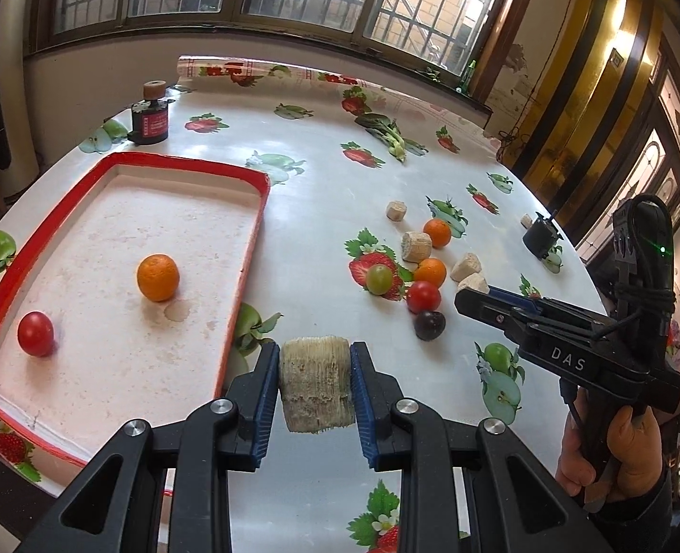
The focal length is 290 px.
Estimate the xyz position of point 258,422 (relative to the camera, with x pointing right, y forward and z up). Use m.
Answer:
(-0.022, 0.072, -0.041)

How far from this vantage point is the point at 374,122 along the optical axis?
56.1cm

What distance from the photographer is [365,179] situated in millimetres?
409

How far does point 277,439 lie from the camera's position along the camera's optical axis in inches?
6.44

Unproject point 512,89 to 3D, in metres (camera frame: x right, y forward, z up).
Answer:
(0.950, 1.130, 0.980)

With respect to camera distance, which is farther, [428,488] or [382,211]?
[382,211]

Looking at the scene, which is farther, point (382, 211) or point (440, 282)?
point (382, 211)

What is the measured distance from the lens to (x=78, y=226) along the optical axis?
20.2 cm

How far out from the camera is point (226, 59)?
0.444m

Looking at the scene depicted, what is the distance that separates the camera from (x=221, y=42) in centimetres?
94.2

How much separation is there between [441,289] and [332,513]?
0.242m

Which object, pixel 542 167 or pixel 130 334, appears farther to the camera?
pixel 542 167

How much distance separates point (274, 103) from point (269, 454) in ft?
2.027

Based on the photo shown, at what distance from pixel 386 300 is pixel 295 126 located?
375 mm

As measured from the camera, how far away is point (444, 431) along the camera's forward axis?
0.068 m

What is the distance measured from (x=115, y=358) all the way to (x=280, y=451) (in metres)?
0.128

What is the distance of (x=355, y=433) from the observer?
182mm
